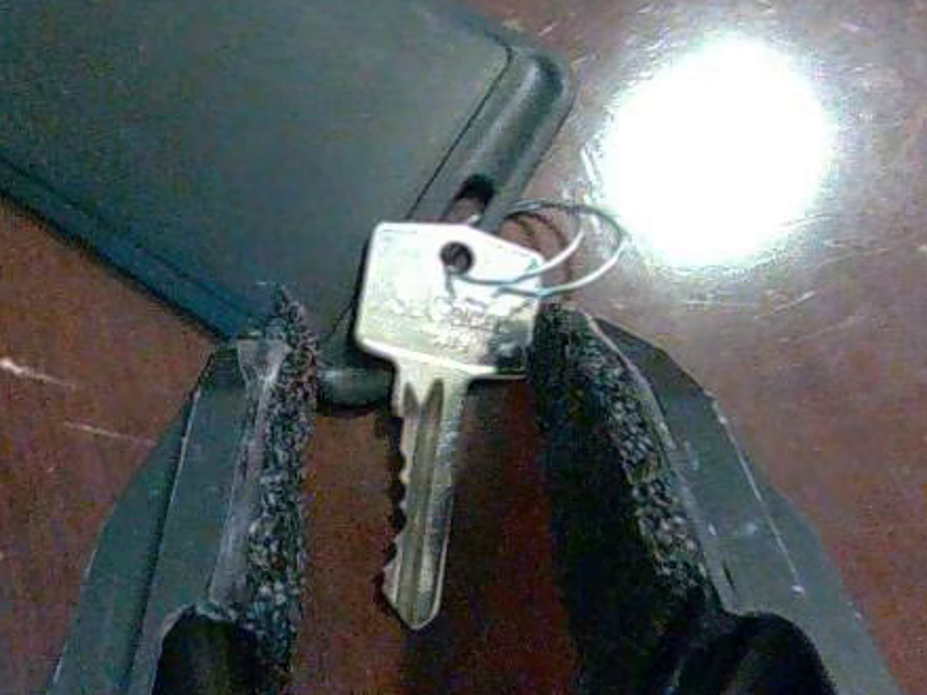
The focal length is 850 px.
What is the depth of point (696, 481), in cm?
7.1
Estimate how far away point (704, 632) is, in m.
0.065
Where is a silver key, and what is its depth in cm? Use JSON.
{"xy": [449, 331], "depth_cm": 10.8}
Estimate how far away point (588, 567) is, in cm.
8.0
